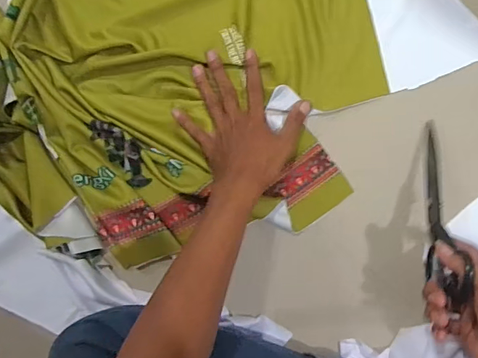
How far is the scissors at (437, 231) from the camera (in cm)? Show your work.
Edge pixels: (429, 121), (460, 313)
Actual span across the line of sight ≈ 20.7 cm
Span in pixels = √((460 − 429)² + (313 − 121)²) = 194 px
Focal length ≈ 440 px
Depth = focal length × actual span ÷ span in pixels = 440 × 20.7 ÷ 194 = 46.9 cm
